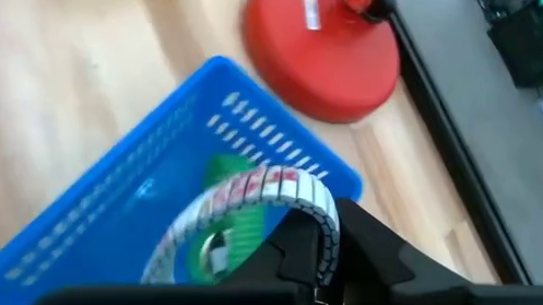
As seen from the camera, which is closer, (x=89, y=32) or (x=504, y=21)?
(x=89, y=32)

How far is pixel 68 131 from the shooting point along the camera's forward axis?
203 mm

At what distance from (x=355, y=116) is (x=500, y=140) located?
210.3 cm

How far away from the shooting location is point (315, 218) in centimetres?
8.6

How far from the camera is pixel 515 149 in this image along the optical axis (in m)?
2.011

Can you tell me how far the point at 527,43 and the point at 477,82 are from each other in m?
0.581

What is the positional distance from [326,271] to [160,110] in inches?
4.48

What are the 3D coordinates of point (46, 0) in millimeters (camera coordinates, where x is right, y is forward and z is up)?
(-137, 222, 92)

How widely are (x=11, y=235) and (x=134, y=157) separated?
69 mm

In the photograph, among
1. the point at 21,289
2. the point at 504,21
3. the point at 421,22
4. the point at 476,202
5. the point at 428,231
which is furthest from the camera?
the point at 504,21

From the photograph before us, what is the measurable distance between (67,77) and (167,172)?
0.261 ft

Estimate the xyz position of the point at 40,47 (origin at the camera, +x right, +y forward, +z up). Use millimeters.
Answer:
(-133, 211, 61)

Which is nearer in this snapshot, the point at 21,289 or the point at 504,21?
the point at 21,289

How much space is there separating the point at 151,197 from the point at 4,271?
8.3 centimetres

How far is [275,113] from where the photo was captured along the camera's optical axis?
20.0 centimetres

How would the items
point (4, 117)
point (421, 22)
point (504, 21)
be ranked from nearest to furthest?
point (4, 117)
point (421, 22)
point (504, 21)

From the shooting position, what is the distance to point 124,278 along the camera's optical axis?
19.0 cm

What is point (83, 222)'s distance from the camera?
6.78 inches

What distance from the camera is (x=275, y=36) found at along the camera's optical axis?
0.259m

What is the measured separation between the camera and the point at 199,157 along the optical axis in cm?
23.0

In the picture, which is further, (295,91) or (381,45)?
(381,45)

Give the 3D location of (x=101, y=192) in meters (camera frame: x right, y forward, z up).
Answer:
(-0.078, 0.167, -0.019)

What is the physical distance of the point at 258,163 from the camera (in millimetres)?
232
